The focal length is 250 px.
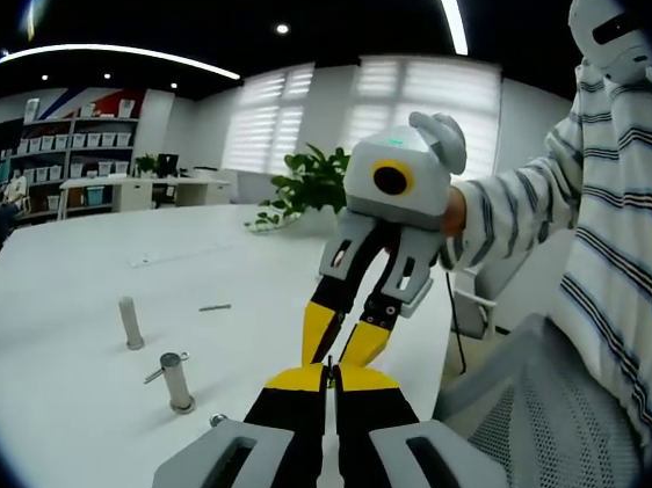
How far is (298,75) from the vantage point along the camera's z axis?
2986 mm

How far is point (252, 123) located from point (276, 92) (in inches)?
25.80

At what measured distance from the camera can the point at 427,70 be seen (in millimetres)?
2082

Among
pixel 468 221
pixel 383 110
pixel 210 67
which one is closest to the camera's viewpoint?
pixel 468 221

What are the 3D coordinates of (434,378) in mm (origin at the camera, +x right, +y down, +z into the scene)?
(153, 187, 282)

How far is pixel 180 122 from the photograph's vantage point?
4.287 metres

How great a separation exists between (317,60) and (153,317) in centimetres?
366.2

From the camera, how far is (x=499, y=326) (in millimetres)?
1991

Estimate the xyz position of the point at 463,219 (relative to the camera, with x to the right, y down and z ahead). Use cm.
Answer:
(13.4, -2.5, 21.4)

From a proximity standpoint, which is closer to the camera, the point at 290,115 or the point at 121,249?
the point at 121,249

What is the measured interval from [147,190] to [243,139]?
194.9cm

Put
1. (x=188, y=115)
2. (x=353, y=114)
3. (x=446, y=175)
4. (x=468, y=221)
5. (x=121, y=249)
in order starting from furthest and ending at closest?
(x=188, y=115), (x=353, y=114), (x=121, y=249), (x=468, y=221), (x=446, y=175)

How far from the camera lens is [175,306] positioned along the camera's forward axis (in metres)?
0.325

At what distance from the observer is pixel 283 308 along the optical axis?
401 mm

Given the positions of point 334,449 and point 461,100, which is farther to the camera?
point 461,100

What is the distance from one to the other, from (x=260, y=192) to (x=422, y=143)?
151.9cm

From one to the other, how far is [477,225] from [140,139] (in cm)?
554.5

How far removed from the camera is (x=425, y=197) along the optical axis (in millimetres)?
152

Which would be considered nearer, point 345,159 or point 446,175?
point 446,175

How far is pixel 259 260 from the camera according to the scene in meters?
0.595

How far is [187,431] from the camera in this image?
0.145m

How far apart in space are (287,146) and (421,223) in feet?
11.002

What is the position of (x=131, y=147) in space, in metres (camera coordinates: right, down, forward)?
(-3.828, -1.969, 3.446)
